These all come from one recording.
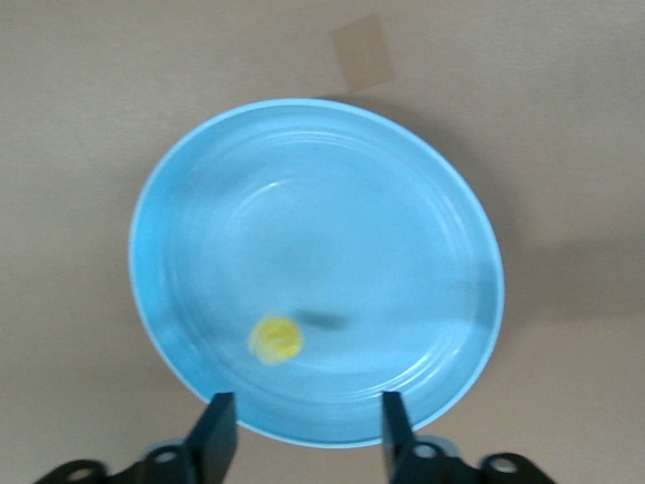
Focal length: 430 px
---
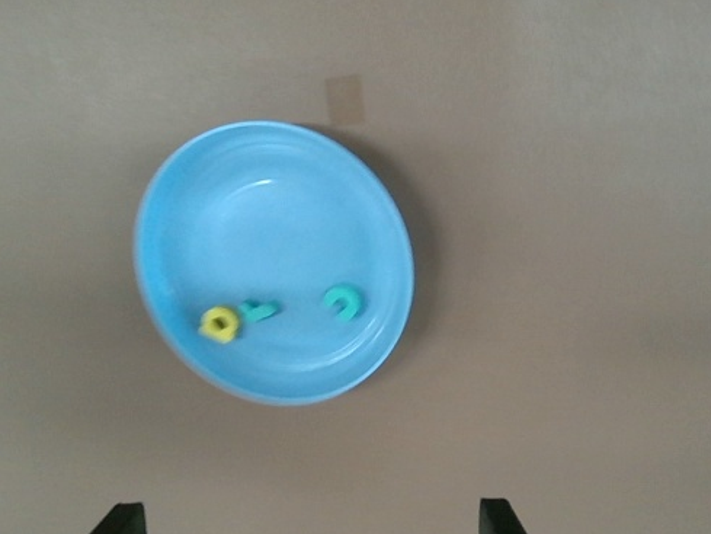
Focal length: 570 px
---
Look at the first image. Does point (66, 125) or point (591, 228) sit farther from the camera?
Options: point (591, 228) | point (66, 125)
point (66, 125)
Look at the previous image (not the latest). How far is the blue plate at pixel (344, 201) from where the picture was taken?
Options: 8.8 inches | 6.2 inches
8.8 inches
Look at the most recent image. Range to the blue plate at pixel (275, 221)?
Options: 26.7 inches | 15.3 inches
15.3 inches
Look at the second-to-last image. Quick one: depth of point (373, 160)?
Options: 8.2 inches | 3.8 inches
8.2 inches
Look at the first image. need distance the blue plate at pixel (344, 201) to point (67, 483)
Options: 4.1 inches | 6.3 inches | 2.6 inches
6.3 inches
